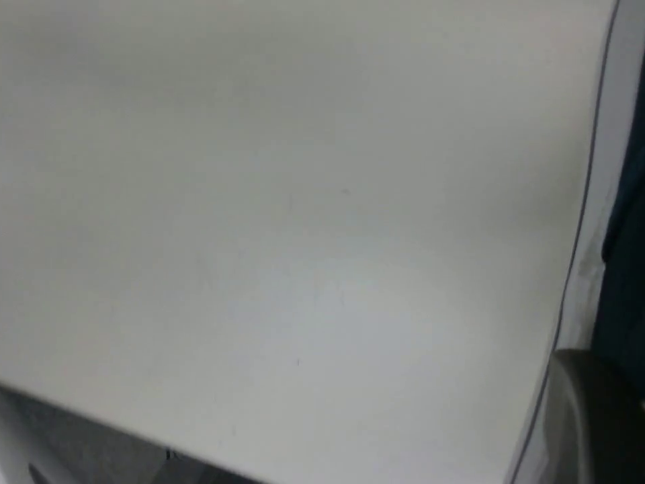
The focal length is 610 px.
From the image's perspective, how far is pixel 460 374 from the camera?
0.312 metres

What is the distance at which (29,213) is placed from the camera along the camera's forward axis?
35.9cm

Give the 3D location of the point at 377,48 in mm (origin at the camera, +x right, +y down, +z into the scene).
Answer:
(32, -111, 353)

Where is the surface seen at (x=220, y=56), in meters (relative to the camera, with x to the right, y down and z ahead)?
(-0.059, -0.108, 0.363)

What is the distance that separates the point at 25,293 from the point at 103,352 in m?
0.057

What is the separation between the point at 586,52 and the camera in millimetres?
338

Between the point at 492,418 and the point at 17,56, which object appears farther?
the point at 17,56

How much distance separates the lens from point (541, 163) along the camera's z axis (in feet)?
1.080

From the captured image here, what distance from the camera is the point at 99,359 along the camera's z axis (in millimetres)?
337

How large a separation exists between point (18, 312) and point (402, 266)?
0.213 metres

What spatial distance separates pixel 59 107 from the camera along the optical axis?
14.53 inches

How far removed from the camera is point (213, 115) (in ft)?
1.170

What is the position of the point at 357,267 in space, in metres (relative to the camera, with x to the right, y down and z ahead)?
(0.019, 0.014, 0.330)

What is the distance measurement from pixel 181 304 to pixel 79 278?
0.197 feet

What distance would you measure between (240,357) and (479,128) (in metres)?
0.182

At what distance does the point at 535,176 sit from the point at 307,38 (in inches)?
6.01

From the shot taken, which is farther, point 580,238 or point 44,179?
point 44,179

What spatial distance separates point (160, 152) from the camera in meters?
0.356

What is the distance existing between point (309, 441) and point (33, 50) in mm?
280

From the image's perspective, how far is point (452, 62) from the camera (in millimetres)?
346

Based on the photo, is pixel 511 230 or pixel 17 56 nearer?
pixel 511 230
